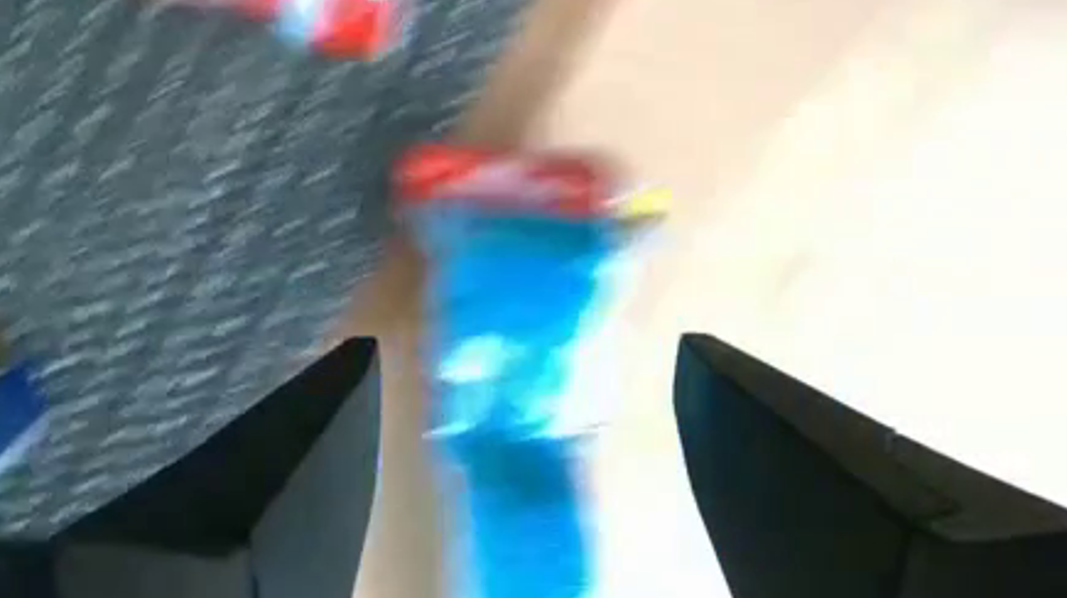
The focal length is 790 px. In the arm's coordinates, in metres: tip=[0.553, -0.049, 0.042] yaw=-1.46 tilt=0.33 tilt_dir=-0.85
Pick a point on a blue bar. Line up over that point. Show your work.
Blue bar: at (513, 403)
Going straight down, the gripper lands at: (486, 323)
Gap right in the picture ≈ 0.005 m
Gap up in the picture ≈ -0.014 m
Picture right, in the arm's axes = (cos(yaw), sin(yaw)) = (cos(-1.46), sin(-1.46)) = (0.111, -0.994)
Picture up, in the arm's axes = (-sin(yaw), cos(yaw)) = (0.994, 0.111)
Move = gap right × picture right + gap up × picture up = 0.005 × (0.111, -0.994) + (-0.014) × (0.994, 0.111) = (-0.013, -0.007) m
New position = tip + move = (0.553, -0.049) + (-0.013, -0.007) = (0.540, -0.056) m
Distance to move = √((-0.013)² + (-0.007)²) = 0.015 m
Lined up to begin with (within 0.02 m)? 0.015 < 0.02, so yes
